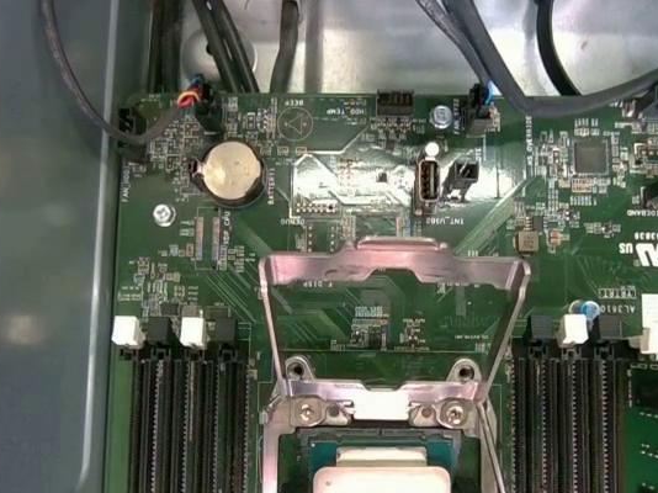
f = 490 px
the chip at (590, 150) measured width ... 0.4 inches
the chip at (590, 150) observed depth ... 6.6 inches
depth of the motherboard at (620, 387) ... 6.1 inches
the chip at (590, 150) to the motherboard at (620, 387) dist ... 3.2 inches
